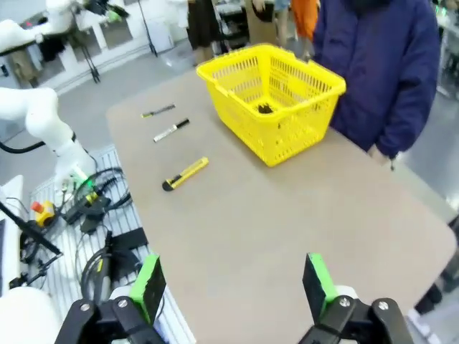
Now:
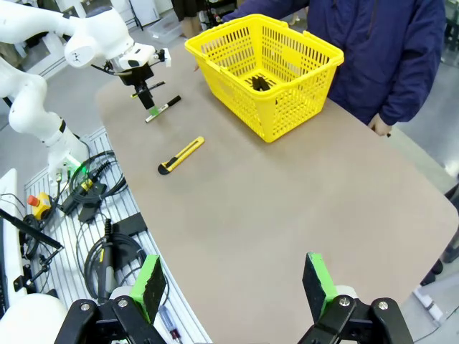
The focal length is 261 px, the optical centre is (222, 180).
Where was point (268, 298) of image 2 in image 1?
[262, 316]
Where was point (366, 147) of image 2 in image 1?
[365, 173]
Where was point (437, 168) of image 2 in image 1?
[439, 200]
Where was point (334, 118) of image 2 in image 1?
[335, 146]
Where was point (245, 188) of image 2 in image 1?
[246, 209]
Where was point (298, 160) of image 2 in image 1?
[298, 185]
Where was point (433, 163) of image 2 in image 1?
[435, 196]
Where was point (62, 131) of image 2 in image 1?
[73, 141]
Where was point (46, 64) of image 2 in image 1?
[60, 80]
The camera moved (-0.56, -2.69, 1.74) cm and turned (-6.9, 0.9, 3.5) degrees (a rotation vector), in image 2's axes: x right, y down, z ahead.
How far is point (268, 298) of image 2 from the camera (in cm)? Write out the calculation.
In image 1: (262, 316)
Lens distortion: too large to triangulate
Depth by eye ≈ 45.1 cm
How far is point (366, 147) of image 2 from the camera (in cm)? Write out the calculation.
In image 1: (365, 173)
Lens distortion: too large to triangulate
Depth by eye ≈ 54.0 cm
